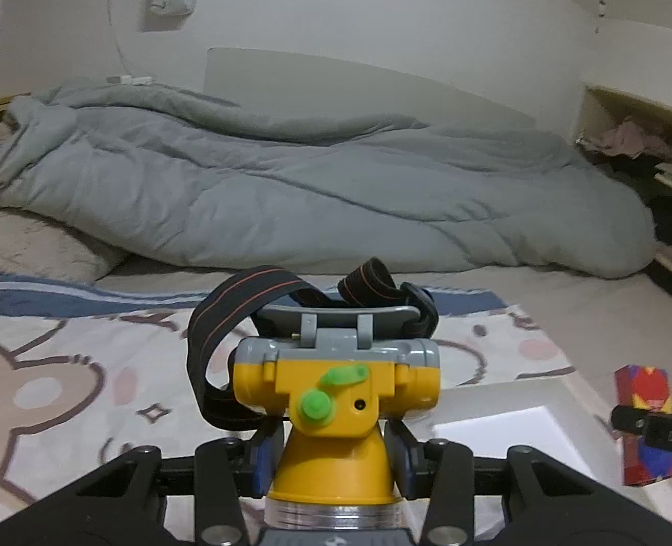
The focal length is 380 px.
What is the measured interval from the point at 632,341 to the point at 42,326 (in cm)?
106.3

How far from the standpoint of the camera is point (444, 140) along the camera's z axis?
3.277 feet

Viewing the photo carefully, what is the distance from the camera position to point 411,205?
28.98 inches

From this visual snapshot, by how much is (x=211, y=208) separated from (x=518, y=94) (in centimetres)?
120.5

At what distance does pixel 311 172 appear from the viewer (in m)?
0.723

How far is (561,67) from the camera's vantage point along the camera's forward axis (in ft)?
3.853

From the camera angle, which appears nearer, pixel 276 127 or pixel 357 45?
pixel 276 127

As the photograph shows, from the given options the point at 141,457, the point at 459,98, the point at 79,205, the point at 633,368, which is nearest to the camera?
the point at 141,457

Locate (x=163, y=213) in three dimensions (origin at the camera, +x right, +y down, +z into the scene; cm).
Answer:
(-27.3, -10.3, 56.6)

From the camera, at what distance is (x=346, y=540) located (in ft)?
0.178

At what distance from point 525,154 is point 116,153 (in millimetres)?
1102

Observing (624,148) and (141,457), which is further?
(624,148)

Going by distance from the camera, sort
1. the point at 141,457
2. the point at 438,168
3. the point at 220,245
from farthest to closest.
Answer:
the point at 438,168 > the point at 220,245 > the point at 141,457

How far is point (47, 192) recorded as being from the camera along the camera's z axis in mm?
450

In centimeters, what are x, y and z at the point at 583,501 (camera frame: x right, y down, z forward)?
(5.2, 4.4, 5.6)

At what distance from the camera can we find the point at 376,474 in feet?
0.339

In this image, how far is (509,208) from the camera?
2.653 feet

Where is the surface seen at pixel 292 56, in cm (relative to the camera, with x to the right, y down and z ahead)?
(-12.3, -64.1, 99.0)

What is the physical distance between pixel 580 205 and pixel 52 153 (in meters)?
1.239

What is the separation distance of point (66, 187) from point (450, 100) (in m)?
1.129

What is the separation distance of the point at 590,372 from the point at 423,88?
0.974m

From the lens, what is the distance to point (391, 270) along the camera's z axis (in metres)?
0.712

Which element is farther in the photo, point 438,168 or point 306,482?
point 438,168
